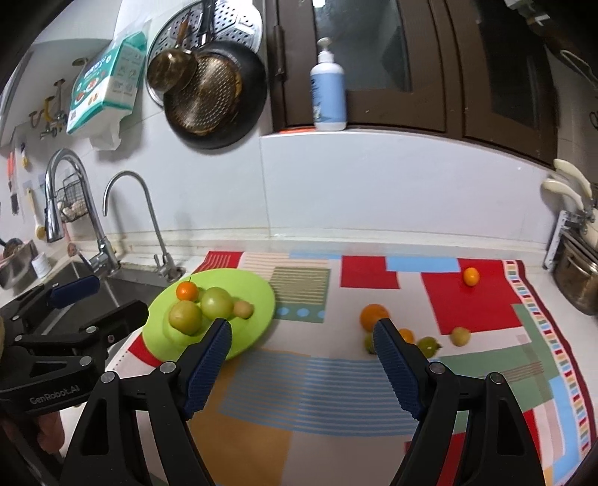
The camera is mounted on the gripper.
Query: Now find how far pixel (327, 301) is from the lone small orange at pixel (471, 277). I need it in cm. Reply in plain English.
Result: The lone small orange at pixel (471, 277) and pixel (327, 301) are 27.0 centimetres apart.
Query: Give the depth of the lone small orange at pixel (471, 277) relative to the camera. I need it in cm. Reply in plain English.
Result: The picture puts the lone small orange at pixel (471, 277) at a depth of 33.3 centimetres.
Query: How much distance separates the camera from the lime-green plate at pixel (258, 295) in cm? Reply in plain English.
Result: The depth at the lime-green plate at pixel (258, 295) is 35.2 centimetres.
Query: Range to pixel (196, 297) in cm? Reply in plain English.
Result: From the look of it, pixel (196, 297) is 34.7 centimetres from the camera.
